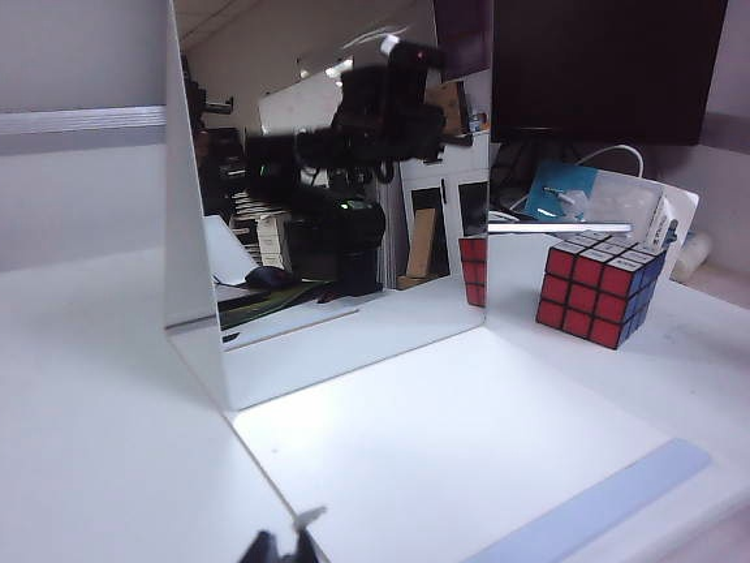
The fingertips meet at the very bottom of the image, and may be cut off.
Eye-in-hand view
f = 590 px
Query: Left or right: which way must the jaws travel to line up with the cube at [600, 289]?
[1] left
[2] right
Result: [2]
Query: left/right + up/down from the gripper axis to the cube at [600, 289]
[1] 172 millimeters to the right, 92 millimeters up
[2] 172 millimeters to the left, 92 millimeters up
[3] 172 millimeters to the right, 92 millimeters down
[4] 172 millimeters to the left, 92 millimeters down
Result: [3]
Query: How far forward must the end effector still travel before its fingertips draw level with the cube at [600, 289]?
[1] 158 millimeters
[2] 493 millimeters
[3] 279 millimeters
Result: [3]
